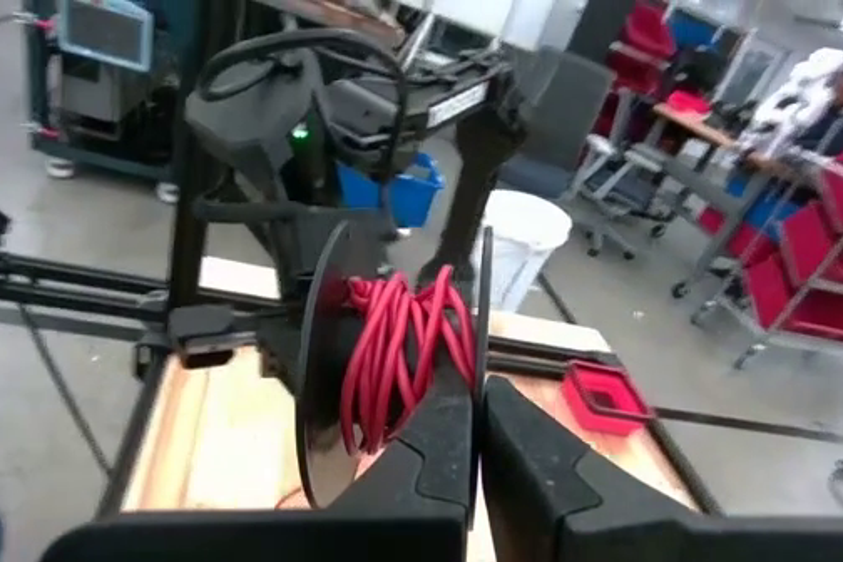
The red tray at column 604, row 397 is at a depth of 879 mm.
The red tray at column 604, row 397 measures 137 mm across.
